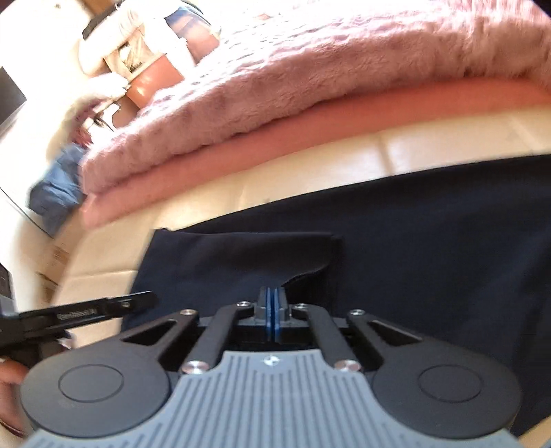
- The pants at pixel 396,241 is how far from the spot at 374,115?
- 204 millimetres.
- Checking: how far is the pants at pixel 396,241 from my camera right now?
- 190 millimetres.
- Which of the two, the spot at 304,175 or the spot at 226,278, is further from the camera?
- The spot at 304,175.
- Could you figure out which of the spot at 460,168 and the spot at 428,265 is farther away?
- The spot at 460,168.
